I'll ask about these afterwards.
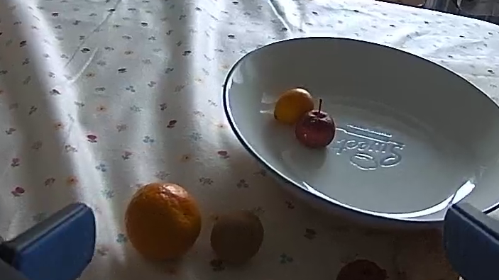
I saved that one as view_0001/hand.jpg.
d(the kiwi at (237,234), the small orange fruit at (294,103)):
125 millimetres
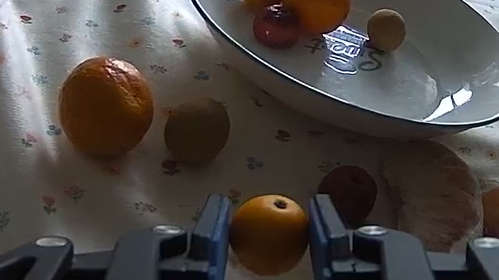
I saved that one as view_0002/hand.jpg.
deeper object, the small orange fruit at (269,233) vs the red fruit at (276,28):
the red fruit
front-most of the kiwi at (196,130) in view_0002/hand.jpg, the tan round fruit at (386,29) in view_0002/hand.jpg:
the kiwi
